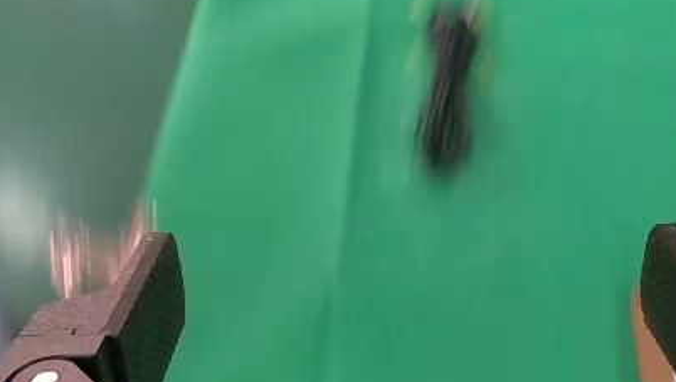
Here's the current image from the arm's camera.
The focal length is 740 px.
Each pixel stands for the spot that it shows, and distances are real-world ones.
> Any idea how far pixel (290, 41) is from pixel (426, 372)?
26.7 cm
> What depth does the camera see pixel (7, 56) at?
52.1 cm
> depth from camera for pixel (283, 88)
54.7 cm
> How far is pixel (68, 175) from where the picture was taken?
49.1 cm
> Farther one, pixel (290, 41) or pixel (426, 372)?
pixel (290, 41)
